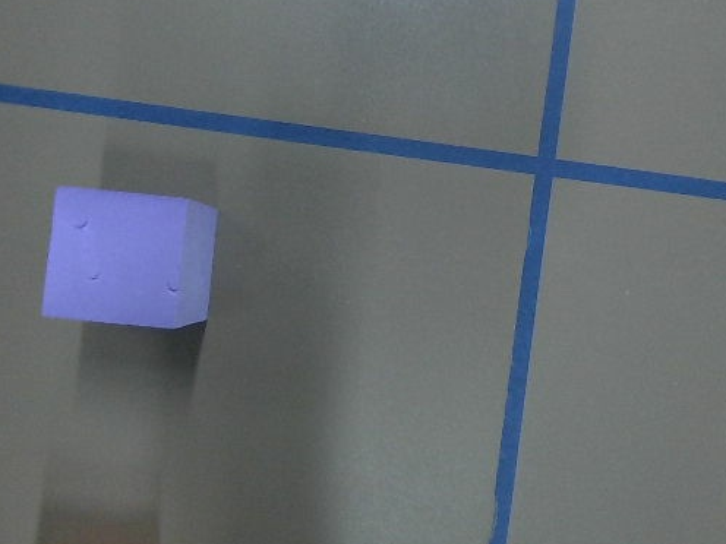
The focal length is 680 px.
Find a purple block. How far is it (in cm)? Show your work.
Location: (129, 261)
Opposite edges: (49, 250), (211, 267)
Apparent size = √((211 − 49)² + (267 − 250)²) = 163 px
Physical size ≈ 7.8 cm
Distance = focal length × physical size ÷ apparent size = 680 × 7.8 ÷ 163 = 32.5 cm
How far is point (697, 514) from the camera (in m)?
0.373
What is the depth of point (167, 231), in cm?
30.9
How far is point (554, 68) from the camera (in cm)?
37.8
